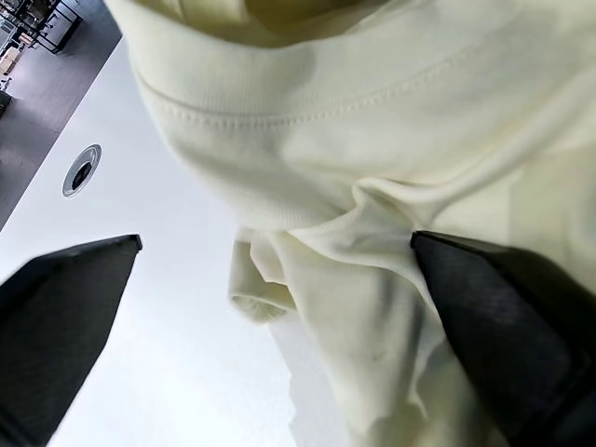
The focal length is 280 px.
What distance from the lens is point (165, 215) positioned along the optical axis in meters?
0.201

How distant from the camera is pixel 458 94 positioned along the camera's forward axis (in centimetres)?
7.8

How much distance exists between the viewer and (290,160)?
8.9cm

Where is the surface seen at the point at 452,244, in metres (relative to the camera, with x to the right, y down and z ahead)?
(0.041, 0.002, 0.076)

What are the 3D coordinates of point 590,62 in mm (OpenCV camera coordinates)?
(77, -45, 71)

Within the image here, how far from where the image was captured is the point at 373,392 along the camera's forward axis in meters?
0.080

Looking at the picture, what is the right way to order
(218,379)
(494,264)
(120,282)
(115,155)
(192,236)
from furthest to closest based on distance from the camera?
(115,155) → (192,236) → (218,379) → (120,282) → (494,264)

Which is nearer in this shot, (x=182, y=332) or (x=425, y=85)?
(x=425, y=85)

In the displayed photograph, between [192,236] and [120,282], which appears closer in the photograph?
[120,282]

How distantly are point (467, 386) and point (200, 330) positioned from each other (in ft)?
0.395

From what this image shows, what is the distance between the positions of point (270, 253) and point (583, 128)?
9.8 cm

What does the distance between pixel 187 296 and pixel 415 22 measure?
0.512ft

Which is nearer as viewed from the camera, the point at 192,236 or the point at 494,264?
the point at 494,264

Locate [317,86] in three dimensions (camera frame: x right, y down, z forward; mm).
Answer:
(6, -47, 88)

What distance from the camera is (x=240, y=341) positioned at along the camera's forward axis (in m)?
0.133

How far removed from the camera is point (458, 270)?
74 mm

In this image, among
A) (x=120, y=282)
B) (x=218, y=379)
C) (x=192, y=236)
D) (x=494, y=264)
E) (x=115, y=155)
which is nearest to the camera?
(x=494, y=264)

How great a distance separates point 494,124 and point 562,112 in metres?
0.016

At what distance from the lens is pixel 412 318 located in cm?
8.5

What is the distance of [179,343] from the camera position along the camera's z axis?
151 mm

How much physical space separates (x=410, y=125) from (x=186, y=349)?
0.473 feet

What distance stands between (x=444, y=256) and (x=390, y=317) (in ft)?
0.079

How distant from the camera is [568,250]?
6.9cm
